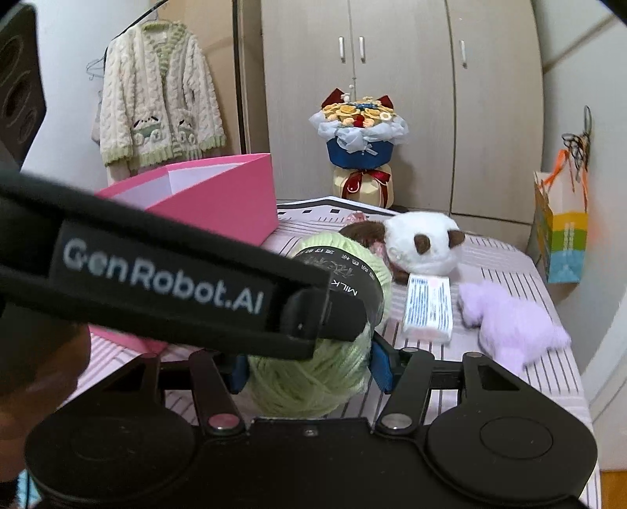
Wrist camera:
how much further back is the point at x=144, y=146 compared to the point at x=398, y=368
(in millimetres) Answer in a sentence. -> The depth of the point at x=144, y=146 minus the depth of the point at x=398, y=368 comes out to 805 mm.
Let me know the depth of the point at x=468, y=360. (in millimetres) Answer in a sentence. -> Looking through the camera, the point at x=468, y=360 is about 86 mm away.
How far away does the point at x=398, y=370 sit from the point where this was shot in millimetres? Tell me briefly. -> The camera depth at the point at x=398, y=370 is 98 mm.
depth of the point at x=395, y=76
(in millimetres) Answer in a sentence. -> The estimated depth of the point at x=395, y=76 from the camera is 802 mm.
